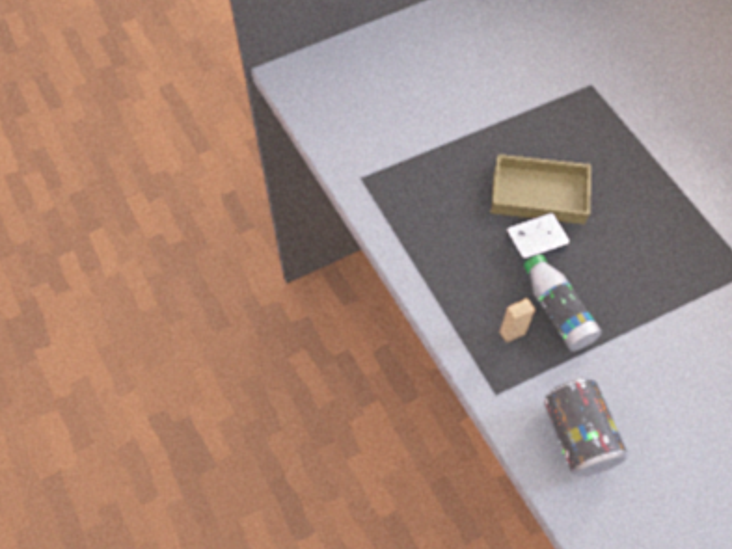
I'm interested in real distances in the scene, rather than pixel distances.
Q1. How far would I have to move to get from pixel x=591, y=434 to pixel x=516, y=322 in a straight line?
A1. approx. 18.4 centimetres

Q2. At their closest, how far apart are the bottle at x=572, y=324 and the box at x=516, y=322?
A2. approx. 3.7 centimetres

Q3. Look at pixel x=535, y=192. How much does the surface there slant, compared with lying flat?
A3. approx. 0 deg

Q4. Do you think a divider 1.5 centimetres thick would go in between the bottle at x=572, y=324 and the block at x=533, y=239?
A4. no

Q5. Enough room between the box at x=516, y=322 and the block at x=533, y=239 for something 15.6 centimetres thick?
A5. no

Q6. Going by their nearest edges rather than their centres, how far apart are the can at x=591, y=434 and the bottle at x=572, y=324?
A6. approx. 6.3 centimetres

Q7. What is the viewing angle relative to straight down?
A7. approx. 32 deg

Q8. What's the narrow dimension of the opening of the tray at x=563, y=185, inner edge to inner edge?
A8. approx. 8.7 centimetres

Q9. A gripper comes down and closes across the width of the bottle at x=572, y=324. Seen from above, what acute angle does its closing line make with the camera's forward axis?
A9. approx. 65 deg

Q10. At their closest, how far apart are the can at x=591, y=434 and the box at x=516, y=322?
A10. approx. 10.4 centimetres

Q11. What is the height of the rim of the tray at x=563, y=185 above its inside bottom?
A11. approx. 2.2 centimetres

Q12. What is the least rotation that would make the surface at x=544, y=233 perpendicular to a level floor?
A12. approx. 87 deg

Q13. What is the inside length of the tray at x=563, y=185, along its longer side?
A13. approx. 13.7 centimetres

